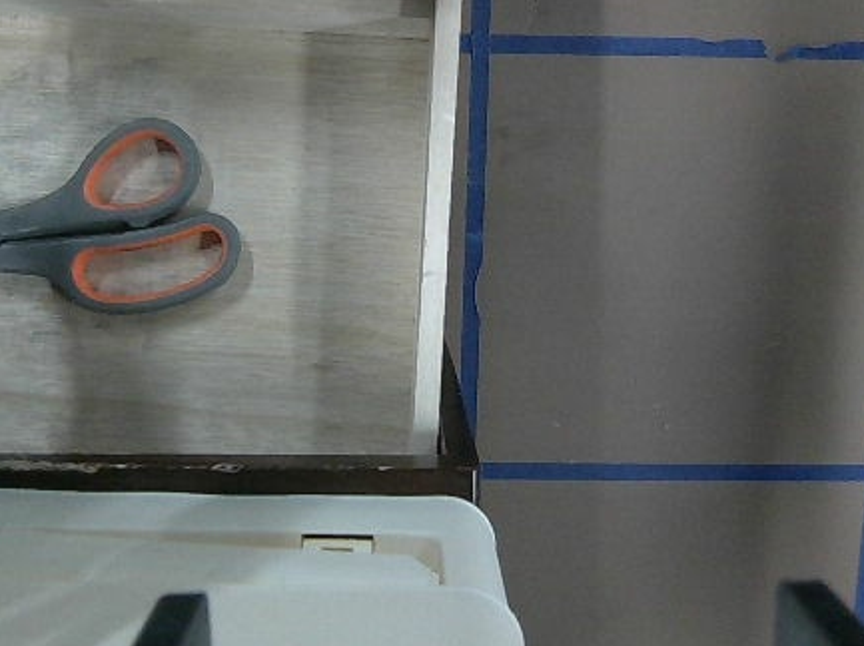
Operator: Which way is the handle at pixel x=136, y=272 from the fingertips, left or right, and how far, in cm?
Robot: Left 13.1 centimeters
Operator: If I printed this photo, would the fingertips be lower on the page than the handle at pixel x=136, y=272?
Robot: Yes
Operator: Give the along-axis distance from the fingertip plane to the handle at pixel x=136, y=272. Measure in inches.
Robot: 9.1 inches
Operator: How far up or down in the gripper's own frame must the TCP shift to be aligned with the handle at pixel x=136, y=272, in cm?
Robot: Up 3.3 centimeters
